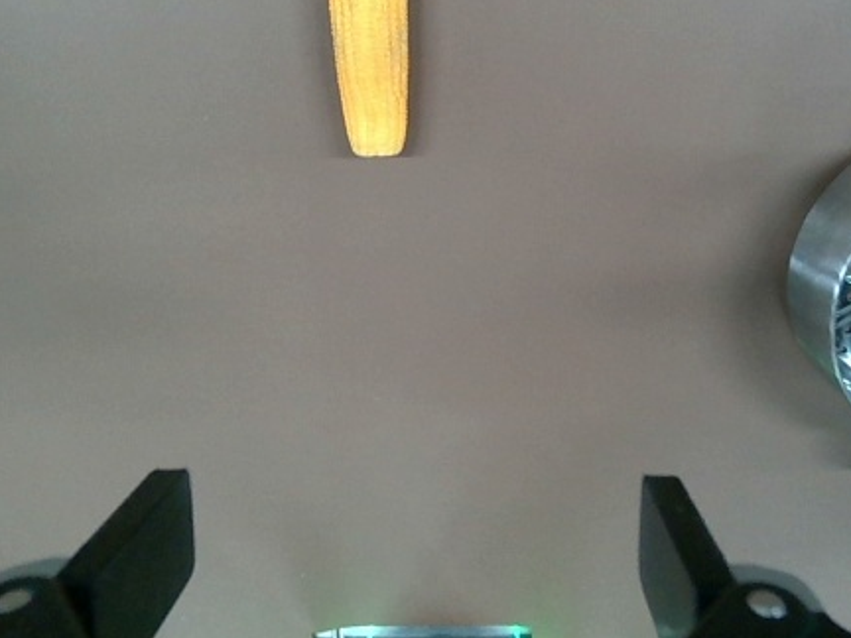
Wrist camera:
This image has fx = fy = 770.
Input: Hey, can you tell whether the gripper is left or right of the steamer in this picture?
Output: left
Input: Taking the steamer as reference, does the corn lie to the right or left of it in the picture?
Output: left
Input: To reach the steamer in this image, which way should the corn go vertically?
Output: down
